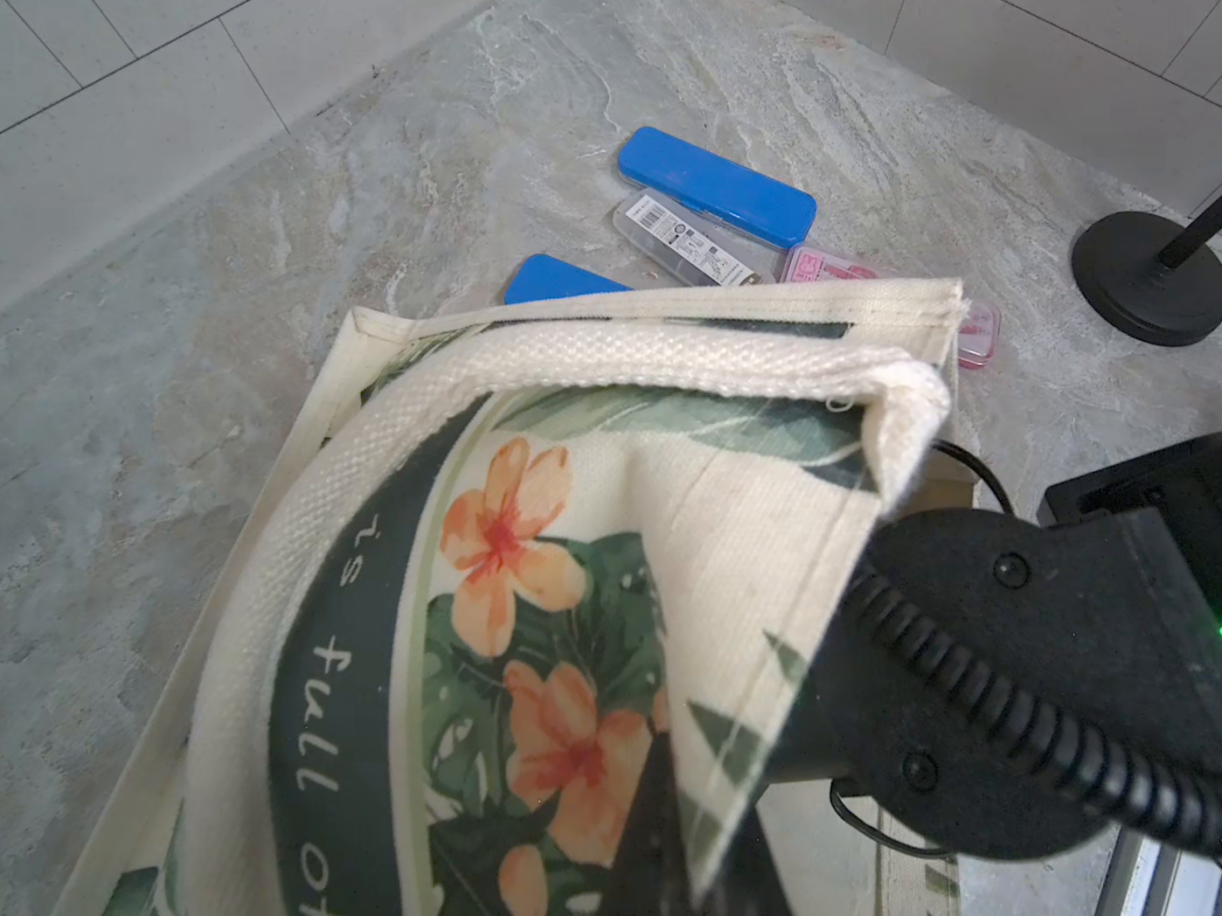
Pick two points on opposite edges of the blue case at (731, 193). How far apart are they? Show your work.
Real size ~ 16.0 cm
Opposite edges: (623, 147), (809, 227)
Size in pixels = sqrt((809 - 623)**2 + (227 - 147)**2) = 202 px
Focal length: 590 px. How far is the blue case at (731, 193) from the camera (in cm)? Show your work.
Depth = focal length * real size / size in pixels = 590 * 16.0 / 202 = 46.7 cm
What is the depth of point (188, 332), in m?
0.39
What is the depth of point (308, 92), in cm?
47.9
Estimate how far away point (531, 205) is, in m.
0.45
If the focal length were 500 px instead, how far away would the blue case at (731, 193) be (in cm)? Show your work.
Depth = focal length * real size / size in pixels = 500 * 16.0 / 202 = 39.6 cm
